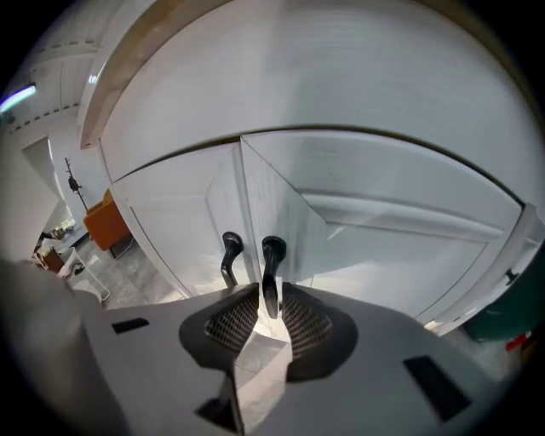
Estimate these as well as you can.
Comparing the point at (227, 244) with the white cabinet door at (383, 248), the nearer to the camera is the white cabinet door at (383, 248).
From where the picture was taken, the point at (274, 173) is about 80 millimetres away.
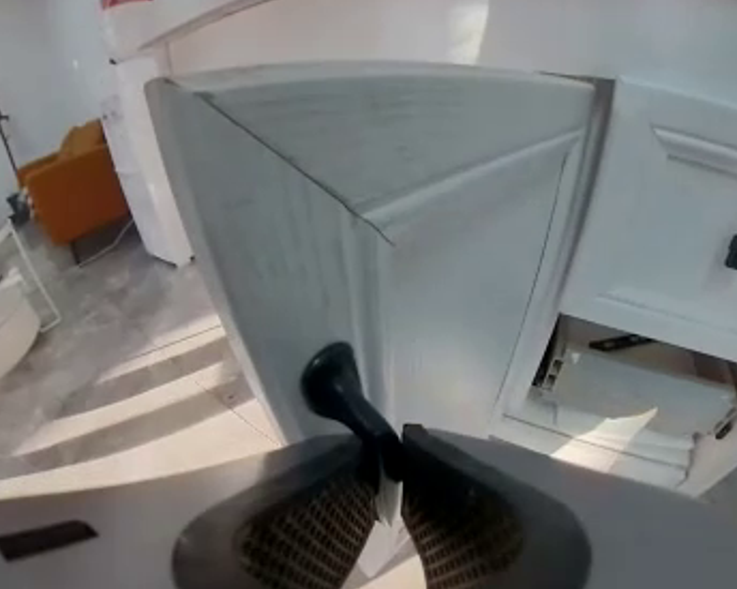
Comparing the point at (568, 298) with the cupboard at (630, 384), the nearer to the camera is the point at (568, 298).
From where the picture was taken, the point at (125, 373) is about 831 millimetres away.
